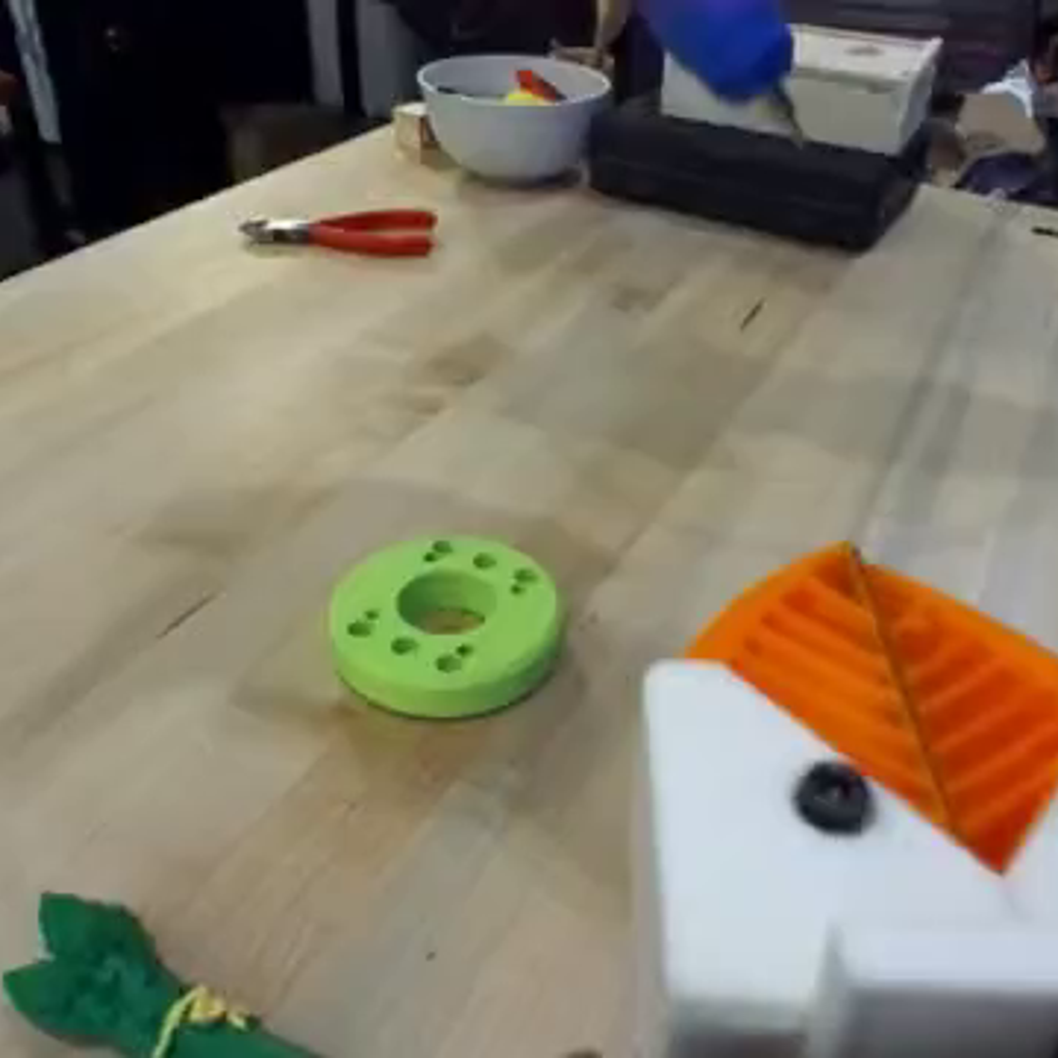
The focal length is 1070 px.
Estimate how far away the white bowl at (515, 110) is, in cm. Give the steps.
Real size: about 12.8 cm
Edge pixels: (427, 119), (592, 119)
Size in the image = 592 - 427 = 165 px
Depth = focal length * real size / size in the image = 1070 * 12.8 / 165 = 83.0 cm
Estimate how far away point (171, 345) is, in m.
0.611
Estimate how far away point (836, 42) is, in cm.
80.1
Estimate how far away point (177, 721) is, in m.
0.382
